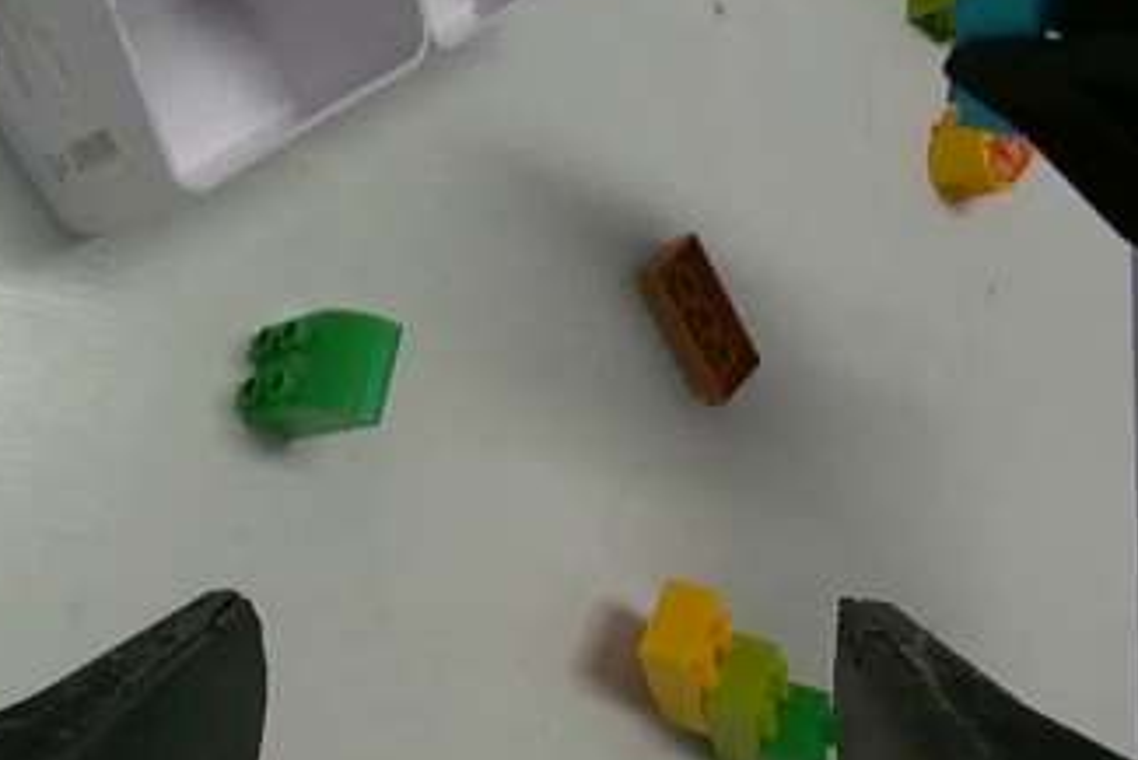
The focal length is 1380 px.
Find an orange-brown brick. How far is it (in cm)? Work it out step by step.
Pixel: (677, 285)
Edge pixels: (662, 253), (736, 392)
Size in pixels = sqrt((736 - 662)^2 + (392 - 253)^2) = 157 px
Actual size: about 6.5 cm
Distance = focal length * actual size / size in pixels = 1380 * 6.5 / 157 = 57.1 cm
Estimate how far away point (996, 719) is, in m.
0.104
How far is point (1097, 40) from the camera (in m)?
0.361
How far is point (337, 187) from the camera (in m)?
0.452
